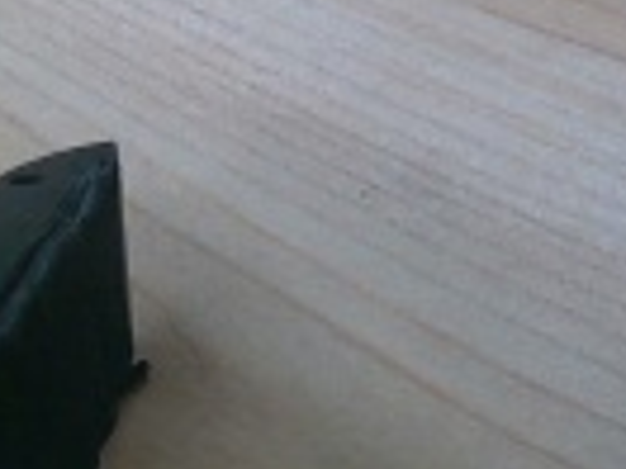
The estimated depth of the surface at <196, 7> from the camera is 127 mm.
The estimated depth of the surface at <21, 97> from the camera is 123 mm.
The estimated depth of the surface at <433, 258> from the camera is 111 mm.
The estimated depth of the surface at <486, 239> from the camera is 112 mm.
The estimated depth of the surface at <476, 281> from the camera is 110 mm.
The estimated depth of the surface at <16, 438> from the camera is 68 mm.
